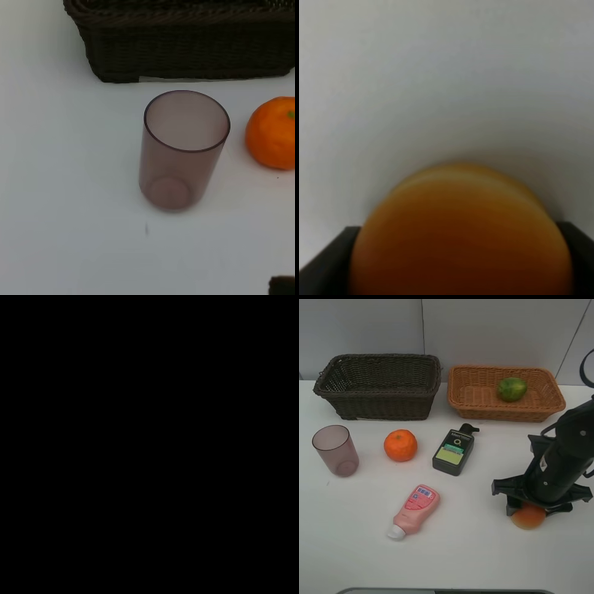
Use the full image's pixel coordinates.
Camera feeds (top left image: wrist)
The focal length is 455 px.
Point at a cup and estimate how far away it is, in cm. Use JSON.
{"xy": [180, 150], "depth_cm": 35.3}
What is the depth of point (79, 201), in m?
0.438
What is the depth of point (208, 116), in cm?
38.3
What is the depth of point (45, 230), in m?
0.420
